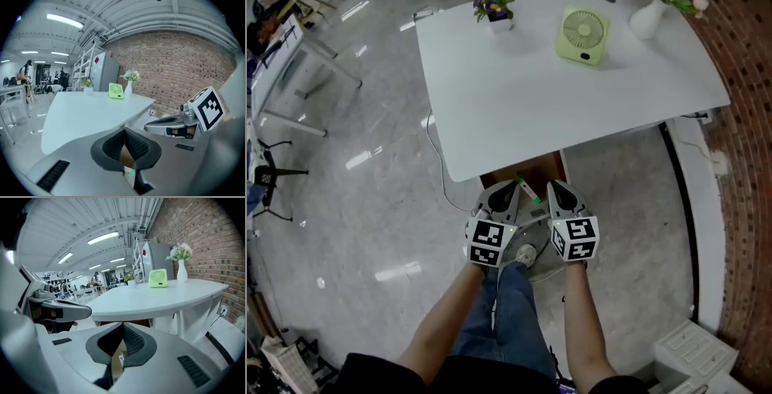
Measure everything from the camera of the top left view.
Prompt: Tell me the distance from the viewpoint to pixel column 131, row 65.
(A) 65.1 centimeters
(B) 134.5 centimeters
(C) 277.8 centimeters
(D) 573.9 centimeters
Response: B

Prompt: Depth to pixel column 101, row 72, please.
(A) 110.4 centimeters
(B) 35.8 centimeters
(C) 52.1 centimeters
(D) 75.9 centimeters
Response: A

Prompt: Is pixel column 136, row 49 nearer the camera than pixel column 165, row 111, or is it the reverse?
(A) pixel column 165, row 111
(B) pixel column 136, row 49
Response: A

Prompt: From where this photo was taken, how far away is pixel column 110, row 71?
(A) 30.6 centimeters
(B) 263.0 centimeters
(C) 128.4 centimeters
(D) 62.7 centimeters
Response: C

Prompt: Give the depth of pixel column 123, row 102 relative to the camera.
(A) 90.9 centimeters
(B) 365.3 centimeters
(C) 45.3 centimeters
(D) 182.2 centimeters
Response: C

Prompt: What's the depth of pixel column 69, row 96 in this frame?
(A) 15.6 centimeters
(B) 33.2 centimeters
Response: B

